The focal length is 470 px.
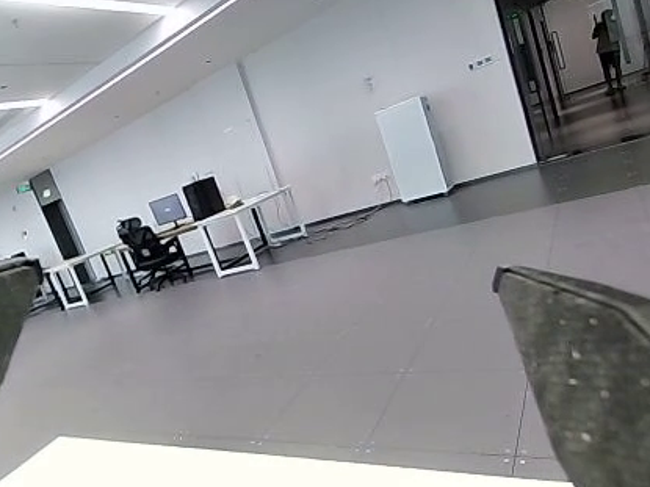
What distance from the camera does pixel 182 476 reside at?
549 millimetres

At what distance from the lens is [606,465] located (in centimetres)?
8.1

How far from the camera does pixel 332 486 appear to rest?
0.462 m

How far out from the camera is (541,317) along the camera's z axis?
0.094 meters

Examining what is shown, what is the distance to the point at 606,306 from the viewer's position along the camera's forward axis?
80 millimetres

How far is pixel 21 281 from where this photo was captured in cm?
9.1

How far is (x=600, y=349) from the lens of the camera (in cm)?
8.1

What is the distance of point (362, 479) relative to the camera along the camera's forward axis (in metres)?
0.460
